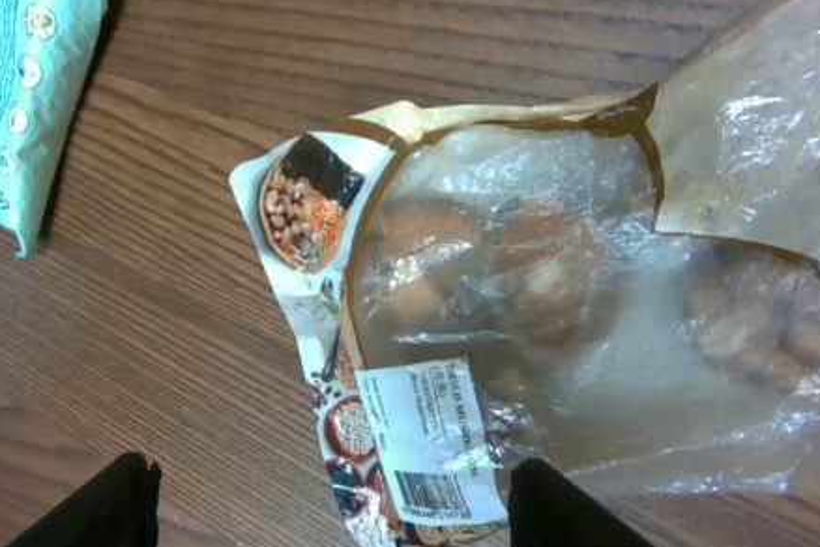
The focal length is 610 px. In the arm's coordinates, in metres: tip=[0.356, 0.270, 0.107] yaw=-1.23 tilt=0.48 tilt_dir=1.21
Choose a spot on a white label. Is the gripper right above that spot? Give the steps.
White label: pixel (418, 398)
Where the gripper would land: (453, 360)
Gap right in the picture ≈ -0.010 m
Gap up in the picture ≈ -0.012 m
Picture right, in the arm's axes = (cos(yaw), sin(yaw)) = (cos(-1.23), sin(-1.23)) = (0.334, -0.942)
Picture up, in the arm's axes = (-sin(yaw), cos(yaw)) = (0.942, 0.334)
Move = gap right * picture right + gap up * picture up = -0.010 * (0.334, -0.942) + (-0.012) * (0.942, 0.334) = (-0.015, 0.005) m
New position = tip + move = (0.356, 0.270) + (-0.015, 0.005) = (0.341, 0.275) m
Length of the move = sqrt((-0.015)^2 + 0.005^2) = 0.016 m
Lined up (within 0.02 m)? 0.016 < 0.02, so yes
